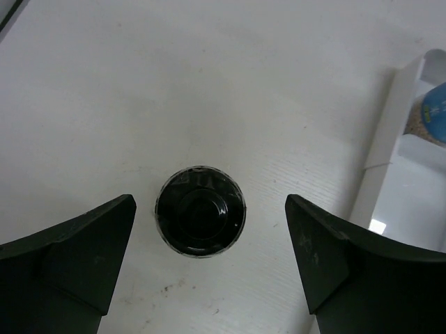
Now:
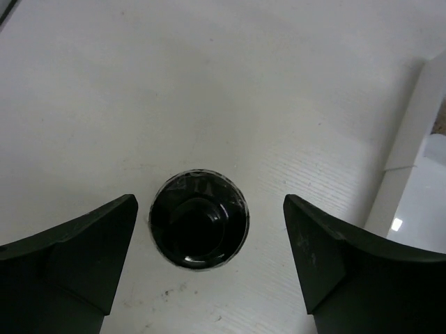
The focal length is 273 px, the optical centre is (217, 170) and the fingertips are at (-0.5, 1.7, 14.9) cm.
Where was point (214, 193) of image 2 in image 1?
[214, 186]
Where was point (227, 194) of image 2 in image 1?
[226, 187]
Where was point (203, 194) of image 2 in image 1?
[205, 187]
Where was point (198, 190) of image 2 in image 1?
[201, 184]
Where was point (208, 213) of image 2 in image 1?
[212, 200]
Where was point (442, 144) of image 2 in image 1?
[414, 143]
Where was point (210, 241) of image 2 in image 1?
[212, 229]
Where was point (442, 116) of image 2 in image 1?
[413, 118]
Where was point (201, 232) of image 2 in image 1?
[204, 221]
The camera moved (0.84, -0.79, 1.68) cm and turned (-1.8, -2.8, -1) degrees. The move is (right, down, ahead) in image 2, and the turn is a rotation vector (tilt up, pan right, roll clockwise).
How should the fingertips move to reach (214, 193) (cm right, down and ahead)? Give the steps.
Same point in image 1: (214, 186)
Lens distortion: small
Without the rotation = (214, 186) rotated by (1.8, 2.8, 1) degrees = (227, 177)
Parallax in y = 177 - 193 = -16 px
Pixels from centre = 177 - 170 = 7 px
Depth = (focal length × move down - pixels from centre × move ahead) / parallax = (273 × (-0.79) - 7 × 1.68) / (-16) = (-215.67 - 11.76) / (-16) = -227.43 / (-16) = 14.2 cm
Right of the camera = (x - centre x) × depth / focal length = (214 - 217) × 14.2 / 273 = -0.2 cm
Down from the camera = (y - centre y) × depth / focal length = (193 - 170) × 14.2 / 273 = 1.2 cm
Offset = (right, down, depth) - fingertips = (-0.2, 1.2, 14.2) - (-0.5, 1.7, 14.9) = (0.3, -0.5, -0.7) cm
Between the fingers? yes
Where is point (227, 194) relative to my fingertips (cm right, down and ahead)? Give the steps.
Same point in image 1: (226, 187)
Lens distortion: small
Without the rotation = (226, 187) rotated by (1.8, 2.8, 1) degrees = (239, 179)
Parallax in y = 179 - 194 = -15 px
Pixels from centre = 179 - 170 = 9 px
Depth = (focal length × move down - pixels from centre × move ahead) / parallax = (273 × (-0.79) - 9 × 1.68) / (-15) = (-215.67 - 15.12) / (-15) = -230.79 / (-15) = 15.4 cm
Right of the camera = (x - centre x) × depth / focal length = (227 - 217) × 15.4 / 273 = 0.6 cm
Down from the camera = (y - centre y) × depth / focal length = (194 - 170) × 15.4 / 273 = 1.4 cm
Offset = (right, down, depth) - fingertips = (0.6, 1.4, 15.4) - (-0.5, 1.7, 14.9) = (1.1, -0.3, 0.5) cm
Between the fingers? maybe
